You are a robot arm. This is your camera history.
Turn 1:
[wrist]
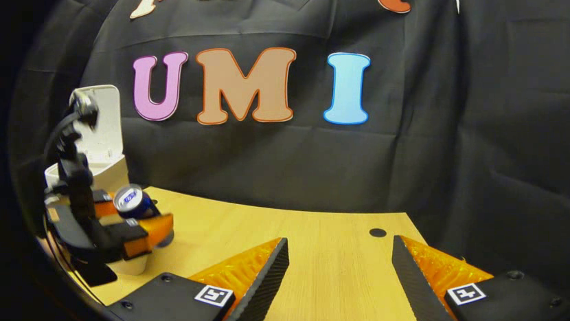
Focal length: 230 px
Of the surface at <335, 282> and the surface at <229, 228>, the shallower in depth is the surface at <335, 282>.
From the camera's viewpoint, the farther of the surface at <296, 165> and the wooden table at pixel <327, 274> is the surface at <296, 165>.
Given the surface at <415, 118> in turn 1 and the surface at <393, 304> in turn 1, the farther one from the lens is the surface at <415, 118> in turn 1.
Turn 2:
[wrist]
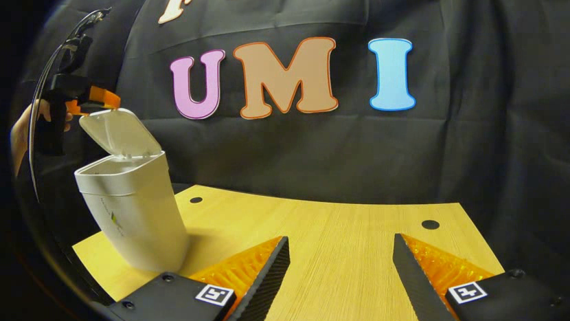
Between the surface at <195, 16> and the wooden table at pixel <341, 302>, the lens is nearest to the wooden table at pixel <341, 302>.
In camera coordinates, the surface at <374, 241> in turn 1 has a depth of 59.0 cm.
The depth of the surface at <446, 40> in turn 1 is 57.6 cm.
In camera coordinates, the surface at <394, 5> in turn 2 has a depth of 52.9 cm.
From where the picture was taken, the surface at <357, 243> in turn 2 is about 51.9 cm away.
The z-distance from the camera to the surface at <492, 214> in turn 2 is 59.1 cm.
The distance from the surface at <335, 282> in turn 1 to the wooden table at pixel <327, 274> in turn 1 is 3.5 cm.
